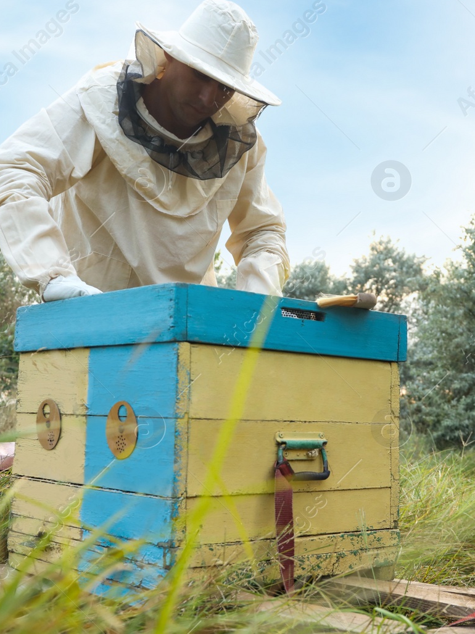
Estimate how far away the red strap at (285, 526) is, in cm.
155.5
